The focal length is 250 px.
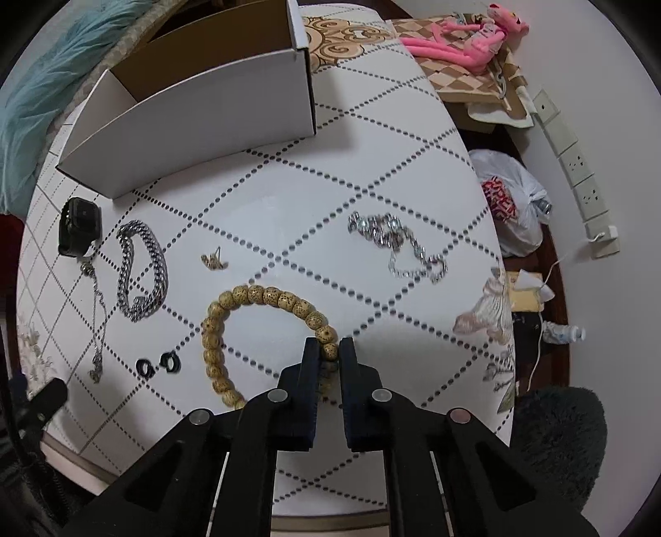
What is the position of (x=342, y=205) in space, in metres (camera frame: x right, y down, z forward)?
(0.008, -0.043, 0.141)

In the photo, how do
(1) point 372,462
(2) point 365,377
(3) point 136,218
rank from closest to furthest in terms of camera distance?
1. (2) point 365,377
2. (1) point 372,462
3. (3) point 136,218

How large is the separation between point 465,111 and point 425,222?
0.551m

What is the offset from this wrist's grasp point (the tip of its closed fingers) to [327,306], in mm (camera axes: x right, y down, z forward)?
(-1, -23, 4)

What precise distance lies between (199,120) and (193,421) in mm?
146

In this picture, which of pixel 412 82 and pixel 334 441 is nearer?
pixel 334 441

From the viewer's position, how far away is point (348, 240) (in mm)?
138

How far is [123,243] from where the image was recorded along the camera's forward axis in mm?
143

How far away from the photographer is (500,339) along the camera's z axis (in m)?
0.125

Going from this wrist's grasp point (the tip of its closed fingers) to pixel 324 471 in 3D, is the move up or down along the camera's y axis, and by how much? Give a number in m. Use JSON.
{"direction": "down", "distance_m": 0.075}

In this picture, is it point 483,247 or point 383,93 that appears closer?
point 483,247

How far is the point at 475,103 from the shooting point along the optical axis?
1.363 feet

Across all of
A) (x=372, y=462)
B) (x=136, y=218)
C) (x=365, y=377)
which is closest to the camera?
(x=365, y=377)

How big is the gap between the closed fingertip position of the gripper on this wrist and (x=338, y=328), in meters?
0.013

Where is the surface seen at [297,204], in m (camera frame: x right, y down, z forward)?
(-0.018, -0.044, 0.142)

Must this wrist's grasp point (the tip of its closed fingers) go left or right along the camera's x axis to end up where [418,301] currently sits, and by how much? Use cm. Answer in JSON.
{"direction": "right", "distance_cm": 4.7}

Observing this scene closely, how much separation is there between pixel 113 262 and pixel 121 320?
0.046 m

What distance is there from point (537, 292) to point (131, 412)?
0.720 meters

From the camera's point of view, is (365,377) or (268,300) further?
(268,300)

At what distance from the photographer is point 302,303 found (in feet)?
0.429

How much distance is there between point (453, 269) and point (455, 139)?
0.323 feet

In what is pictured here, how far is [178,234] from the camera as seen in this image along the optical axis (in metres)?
0.142

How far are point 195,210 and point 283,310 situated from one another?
88 millimetres

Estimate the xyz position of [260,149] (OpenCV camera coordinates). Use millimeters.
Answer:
(-45, -88, 149)

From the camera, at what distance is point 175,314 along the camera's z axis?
135 mm

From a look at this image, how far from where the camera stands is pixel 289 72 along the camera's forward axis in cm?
9.2

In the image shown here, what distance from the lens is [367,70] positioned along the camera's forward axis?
0.159m
